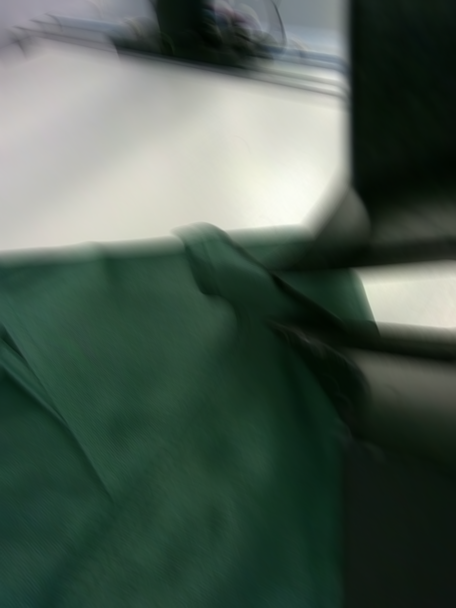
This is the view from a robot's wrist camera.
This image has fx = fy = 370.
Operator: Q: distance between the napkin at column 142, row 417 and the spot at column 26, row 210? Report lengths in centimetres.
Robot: 18.9 cm
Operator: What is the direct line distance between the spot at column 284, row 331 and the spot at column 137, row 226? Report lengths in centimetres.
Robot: 13.9 cm
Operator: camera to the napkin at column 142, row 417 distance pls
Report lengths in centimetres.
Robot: 14.6 cm
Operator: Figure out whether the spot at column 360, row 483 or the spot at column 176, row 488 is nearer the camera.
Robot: the spot at column 360, row 483
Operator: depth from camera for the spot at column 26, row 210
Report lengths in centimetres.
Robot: 25.7 cm
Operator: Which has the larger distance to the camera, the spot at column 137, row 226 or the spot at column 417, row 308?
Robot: the spot at column 137, row 226
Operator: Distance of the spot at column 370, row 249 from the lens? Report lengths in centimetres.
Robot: 7.2 cm
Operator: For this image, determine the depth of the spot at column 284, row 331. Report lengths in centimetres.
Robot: 13.0 cm
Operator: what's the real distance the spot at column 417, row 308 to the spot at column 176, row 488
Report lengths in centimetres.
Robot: 12.8 cm
